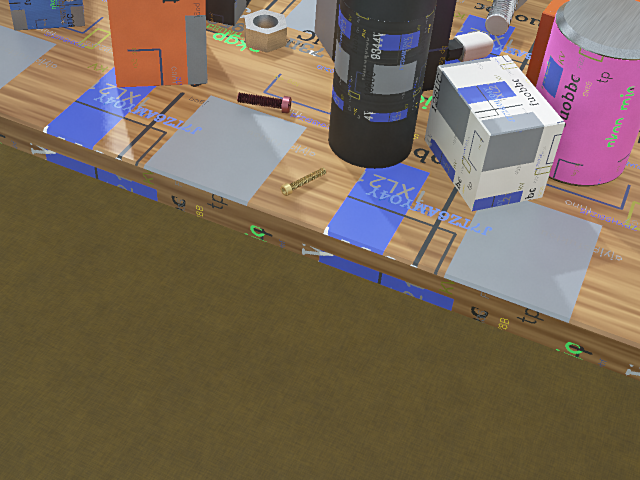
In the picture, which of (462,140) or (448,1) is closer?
(462,140)

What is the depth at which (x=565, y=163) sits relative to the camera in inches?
24.49

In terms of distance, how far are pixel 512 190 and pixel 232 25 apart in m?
0.283

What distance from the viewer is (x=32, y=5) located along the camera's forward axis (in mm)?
717

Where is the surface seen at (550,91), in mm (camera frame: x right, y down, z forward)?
(150, -97, 603)

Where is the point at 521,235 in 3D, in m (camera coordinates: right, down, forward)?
(0.130, -0.003, 0.598)

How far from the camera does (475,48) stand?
2.392 feet

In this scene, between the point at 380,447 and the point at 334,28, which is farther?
the point at 380,447

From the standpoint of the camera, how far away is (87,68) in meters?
0.699

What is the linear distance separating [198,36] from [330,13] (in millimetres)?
109

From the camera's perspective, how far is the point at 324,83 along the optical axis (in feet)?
2.313

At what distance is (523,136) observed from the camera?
577 millimetres

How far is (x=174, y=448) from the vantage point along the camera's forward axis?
1.401 meters

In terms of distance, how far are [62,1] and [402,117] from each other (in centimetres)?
29.6

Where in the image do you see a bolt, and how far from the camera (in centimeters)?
[301,182], 61.3 centimeters

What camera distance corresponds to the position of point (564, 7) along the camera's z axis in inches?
23.27

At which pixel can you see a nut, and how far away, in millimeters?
[265,30], 721 millimeters

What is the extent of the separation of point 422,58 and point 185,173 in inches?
6.83

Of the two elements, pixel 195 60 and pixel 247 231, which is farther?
pixel 195 60
